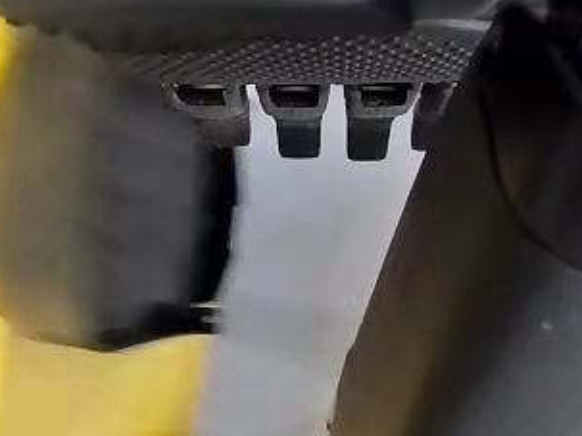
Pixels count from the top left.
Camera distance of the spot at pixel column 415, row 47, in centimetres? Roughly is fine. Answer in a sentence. The spot at pixel column 415, row 47 appears at a camera distance of 7 cm.
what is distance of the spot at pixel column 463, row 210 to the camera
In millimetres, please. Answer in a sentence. The distance between the lens and the spot at pixel column 463, row 210 is 59 mm.
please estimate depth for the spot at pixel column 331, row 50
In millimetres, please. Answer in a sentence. The camera is separated from the spot at pixel column 331, row 50 by 73 mm.
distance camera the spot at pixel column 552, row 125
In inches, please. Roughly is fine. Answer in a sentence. In this image, the depth of the spot at pixel column 552, row 125 is roughly 2 in.
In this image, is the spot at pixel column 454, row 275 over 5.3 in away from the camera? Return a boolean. false
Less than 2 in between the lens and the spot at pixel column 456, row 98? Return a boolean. false
